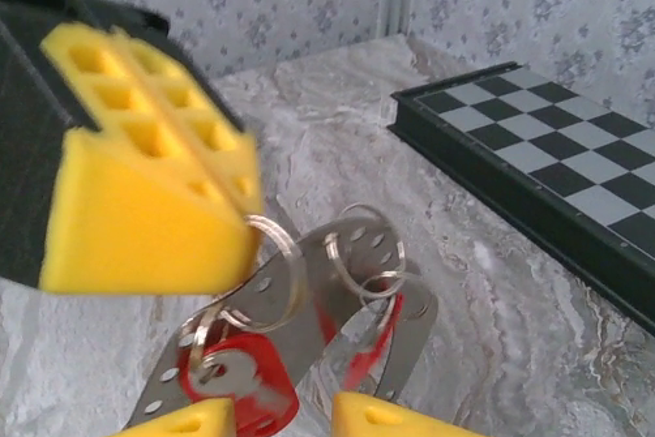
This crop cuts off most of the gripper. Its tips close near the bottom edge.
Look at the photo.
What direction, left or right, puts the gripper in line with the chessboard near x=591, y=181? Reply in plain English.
Right for the chessboard.
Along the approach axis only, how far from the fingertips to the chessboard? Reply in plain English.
Approx. 13.1in.
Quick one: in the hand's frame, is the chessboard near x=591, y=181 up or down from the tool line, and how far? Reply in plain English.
The gripper should go 3.0in down.
